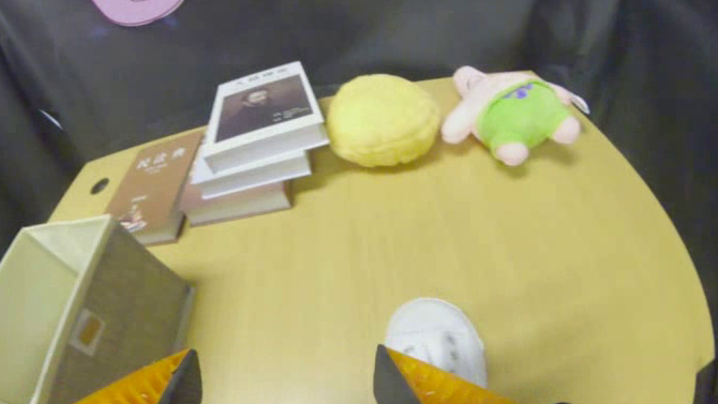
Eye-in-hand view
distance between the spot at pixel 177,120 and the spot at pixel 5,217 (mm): 606
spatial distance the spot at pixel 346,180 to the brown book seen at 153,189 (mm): 336
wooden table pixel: 507,253
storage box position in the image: 68,312
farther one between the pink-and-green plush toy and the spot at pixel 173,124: spot at pixel 173,124
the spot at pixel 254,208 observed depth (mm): 494
